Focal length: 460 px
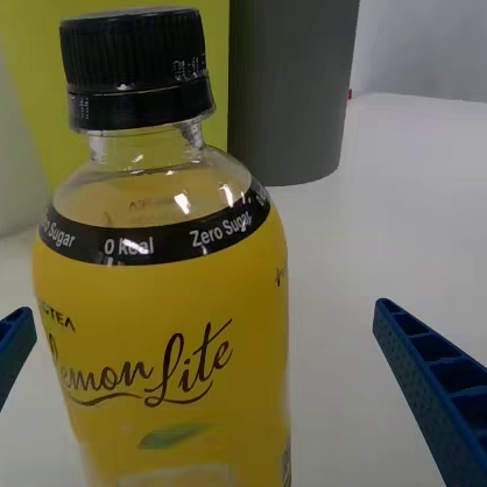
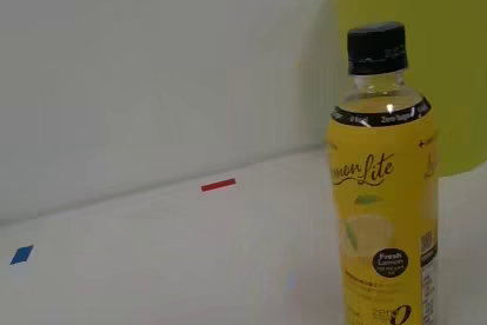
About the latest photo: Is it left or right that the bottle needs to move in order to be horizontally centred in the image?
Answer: left
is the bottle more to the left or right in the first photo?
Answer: left
